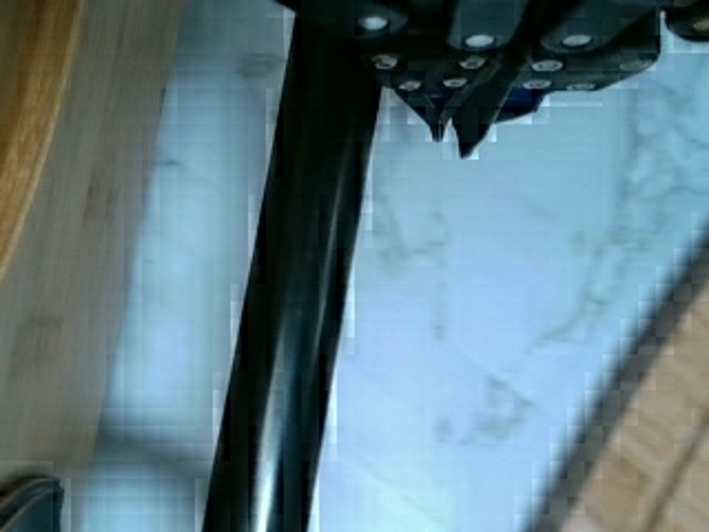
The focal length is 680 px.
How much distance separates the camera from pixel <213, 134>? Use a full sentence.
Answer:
The distance from the camera to pixel <213, 134> is 227 mm.
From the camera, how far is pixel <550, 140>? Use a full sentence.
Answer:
Looking through the camera, pixel <550, 140> is about 242 mm away.
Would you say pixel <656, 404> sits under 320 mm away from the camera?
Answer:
yes
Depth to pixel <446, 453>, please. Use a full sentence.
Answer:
Seen from the camera, pixel <446, 453> lies at a depth of 228 mm.
